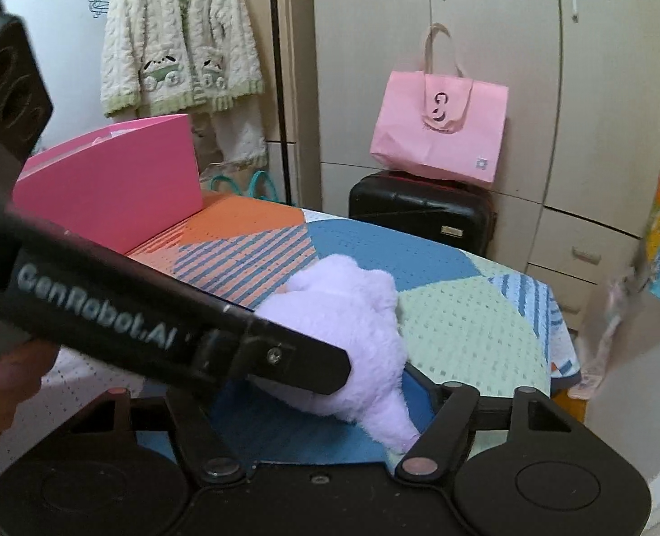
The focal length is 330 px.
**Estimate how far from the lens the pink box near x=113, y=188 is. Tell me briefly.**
The pink box near x=113, y=188 appears at a camera distance of 25.0 cm.

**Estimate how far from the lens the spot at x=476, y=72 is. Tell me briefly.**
The spot at x=476, y=72 appears at a camera distance of 70.9 cm.

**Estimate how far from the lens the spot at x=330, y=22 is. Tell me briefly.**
The spot at x=330, y=22 appears at a camera distance of 80.9 cm.

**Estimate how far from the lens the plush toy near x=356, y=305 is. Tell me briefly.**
The plush toy near x=356, y=305 appears at a camera distance of 15.0 cm.

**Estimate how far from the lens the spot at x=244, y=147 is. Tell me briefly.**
The spot at x=244, y=147 appears at a camera distance of 122.4 cm.

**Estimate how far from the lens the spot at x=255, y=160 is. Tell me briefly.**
The spot at x=255, y=160 appears at a camera distance of 127.1 cm.

